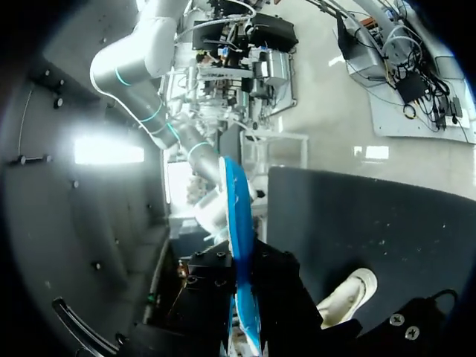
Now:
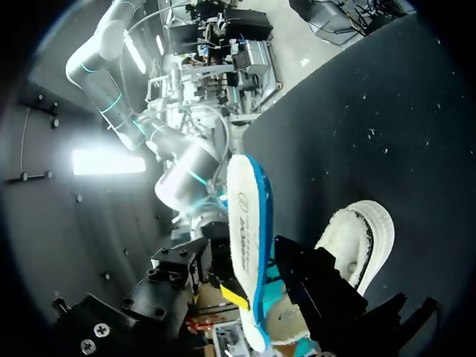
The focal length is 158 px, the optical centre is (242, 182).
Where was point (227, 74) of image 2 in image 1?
[243, 78]
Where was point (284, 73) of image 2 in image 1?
[301, 91]
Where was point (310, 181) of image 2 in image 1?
[335, 245]
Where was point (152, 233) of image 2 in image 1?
[143, 222]
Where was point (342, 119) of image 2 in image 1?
[370, 226]
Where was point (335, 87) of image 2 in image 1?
[375, 206]
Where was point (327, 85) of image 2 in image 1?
[372, 200]
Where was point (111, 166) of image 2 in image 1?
[112, 155]
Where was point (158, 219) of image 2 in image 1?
[149, 209]
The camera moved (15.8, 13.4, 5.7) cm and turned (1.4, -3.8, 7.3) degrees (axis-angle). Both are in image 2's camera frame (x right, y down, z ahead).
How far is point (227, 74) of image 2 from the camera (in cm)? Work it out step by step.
Match in image 1: (243, 78)
Lens distortion: too large to triangulate
Depth ≈ 186.7 cm
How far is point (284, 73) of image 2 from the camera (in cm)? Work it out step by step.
Match in image 1: (301, 91)
Lens distortion: too large to triangulate
Depth ≈ 131.3 cm
